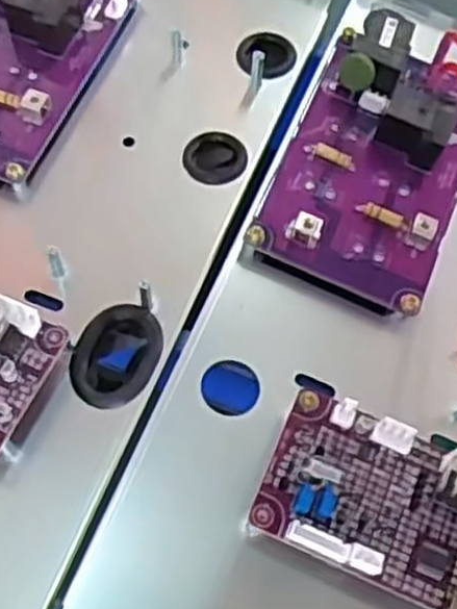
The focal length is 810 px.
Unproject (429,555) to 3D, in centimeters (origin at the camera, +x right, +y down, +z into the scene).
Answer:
(7.4, 9.3, 29.7)

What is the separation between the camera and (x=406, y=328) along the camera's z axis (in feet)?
1.181

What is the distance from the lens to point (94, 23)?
1.377 ft

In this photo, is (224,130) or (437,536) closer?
(437,536)

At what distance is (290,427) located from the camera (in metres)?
0.311

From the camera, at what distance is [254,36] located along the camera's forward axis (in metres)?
0.423

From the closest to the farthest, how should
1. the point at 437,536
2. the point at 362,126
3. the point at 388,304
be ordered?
the point at 437,536, the point at 388,304, the point at 362,126

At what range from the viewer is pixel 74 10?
421 mm

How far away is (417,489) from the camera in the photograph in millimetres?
307

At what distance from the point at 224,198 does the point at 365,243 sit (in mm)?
69

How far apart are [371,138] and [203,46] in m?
0.103

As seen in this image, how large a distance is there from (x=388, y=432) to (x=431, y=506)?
0.032 meters

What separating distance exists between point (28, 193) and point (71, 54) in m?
0.079

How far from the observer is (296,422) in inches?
12.31

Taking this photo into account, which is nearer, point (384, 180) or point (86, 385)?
point (86, 385)

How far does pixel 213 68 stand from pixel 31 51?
0.091m

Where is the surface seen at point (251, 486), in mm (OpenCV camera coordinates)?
(11, 87, 382)

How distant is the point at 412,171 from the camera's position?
1.274 ft

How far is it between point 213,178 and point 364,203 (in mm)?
71

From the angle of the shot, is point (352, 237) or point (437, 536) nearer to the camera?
point (437, 536)

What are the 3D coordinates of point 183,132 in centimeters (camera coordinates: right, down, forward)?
(-2.2, -8.3, 40.1)

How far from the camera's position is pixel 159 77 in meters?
0.420

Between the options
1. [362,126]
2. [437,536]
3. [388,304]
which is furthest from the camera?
[362,126]
